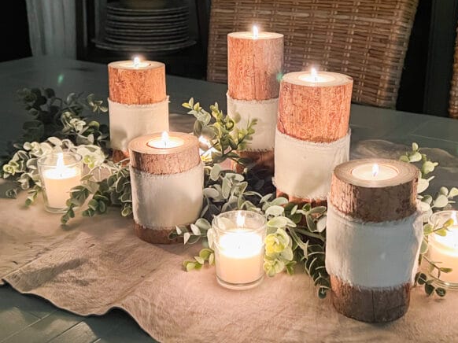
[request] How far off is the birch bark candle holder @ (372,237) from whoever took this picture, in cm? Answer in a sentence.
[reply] Measured from the camera, the birch bark candle holder @ (372,237) is 93.6 cm away.
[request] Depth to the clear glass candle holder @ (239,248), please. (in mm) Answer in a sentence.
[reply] Along the camera's viewing axis, the clear glass candle holder @ (239,248) is 1012 mm out.
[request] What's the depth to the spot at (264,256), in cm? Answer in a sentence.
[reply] The depth of the spot at (264,256) is 103.6 cm.
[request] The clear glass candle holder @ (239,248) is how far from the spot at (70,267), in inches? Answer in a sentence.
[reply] As the crow flies, the spot at (70,267) to the clear glass candle holder @ (239,248) is 7.6 in.
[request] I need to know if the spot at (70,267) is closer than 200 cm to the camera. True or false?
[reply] True.
